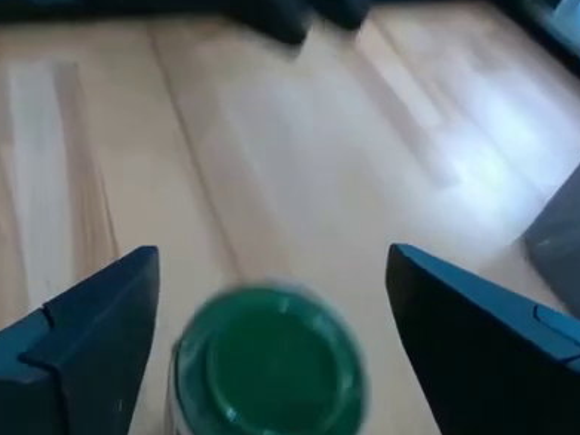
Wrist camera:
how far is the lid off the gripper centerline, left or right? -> 0.3 cm to the left
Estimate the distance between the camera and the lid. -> 10.8 cm
